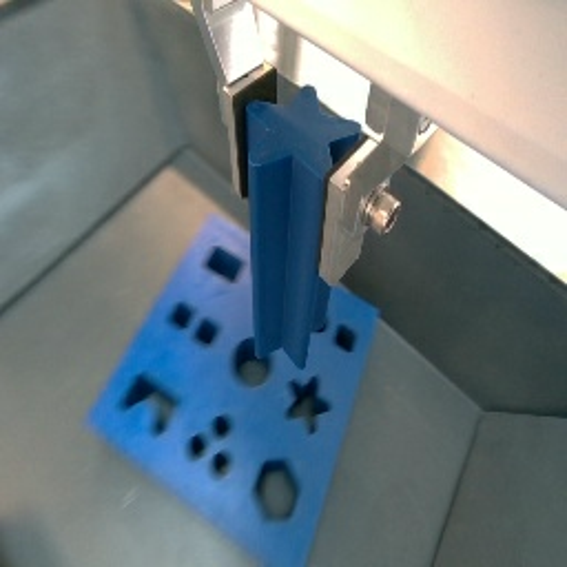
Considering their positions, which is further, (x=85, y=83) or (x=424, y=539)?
(x=85, y=83)

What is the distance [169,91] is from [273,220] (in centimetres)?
48.5

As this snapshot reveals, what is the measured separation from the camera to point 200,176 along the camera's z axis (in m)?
0.535

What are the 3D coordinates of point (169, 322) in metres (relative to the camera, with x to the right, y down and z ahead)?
(-0.118, 0.032, 0.380)

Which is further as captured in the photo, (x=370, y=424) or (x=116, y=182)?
(x=116, y=182)

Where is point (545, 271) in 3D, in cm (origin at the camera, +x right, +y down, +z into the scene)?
(25.0, -0.8, 31.8)

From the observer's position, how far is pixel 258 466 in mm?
326

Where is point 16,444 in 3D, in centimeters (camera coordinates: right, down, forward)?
(-27.9, 13.0, 36.7)

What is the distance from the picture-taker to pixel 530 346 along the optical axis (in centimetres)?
35.0

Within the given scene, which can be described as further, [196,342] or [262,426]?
[196,342]

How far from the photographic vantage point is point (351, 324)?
0.393 metres

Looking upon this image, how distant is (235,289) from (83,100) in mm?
300

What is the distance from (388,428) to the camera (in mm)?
398

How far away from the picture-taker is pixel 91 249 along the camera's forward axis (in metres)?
0.471

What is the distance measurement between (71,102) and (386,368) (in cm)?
49.1

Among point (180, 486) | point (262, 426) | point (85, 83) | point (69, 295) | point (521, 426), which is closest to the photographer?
point (180, 486)

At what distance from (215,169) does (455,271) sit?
1.162 feet

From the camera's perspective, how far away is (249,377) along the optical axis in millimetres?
407

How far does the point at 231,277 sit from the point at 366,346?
0.181 meters

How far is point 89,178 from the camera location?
47.7cm

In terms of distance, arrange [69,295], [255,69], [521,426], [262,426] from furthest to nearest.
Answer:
[69,295] > [521,426] > [262,426] > [255,69]

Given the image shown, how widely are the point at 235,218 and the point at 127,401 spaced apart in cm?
24.3

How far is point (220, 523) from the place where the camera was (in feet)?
1.003
